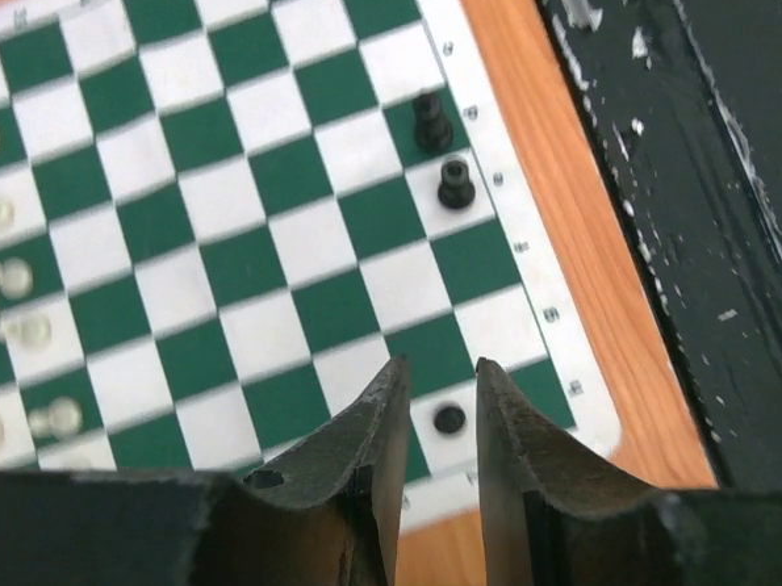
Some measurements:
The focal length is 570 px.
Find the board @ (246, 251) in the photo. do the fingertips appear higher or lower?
The fingertips are lower in the photo.
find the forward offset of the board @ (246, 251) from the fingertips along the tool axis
Around 12.2cm to go.
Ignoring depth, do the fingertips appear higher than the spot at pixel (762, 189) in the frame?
No.
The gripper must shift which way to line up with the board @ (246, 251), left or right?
Should be left.
